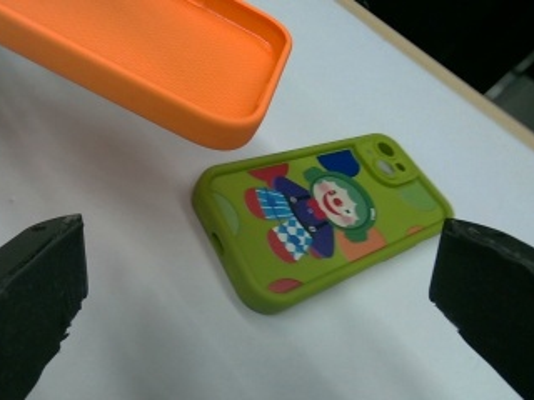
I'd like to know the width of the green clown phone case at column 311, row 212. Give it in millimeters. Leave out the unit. 73
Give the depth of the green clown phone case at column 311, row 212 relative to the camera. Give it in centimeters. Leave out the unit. 18.2
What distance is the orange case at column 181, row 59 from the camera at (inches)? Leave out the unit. 5.1
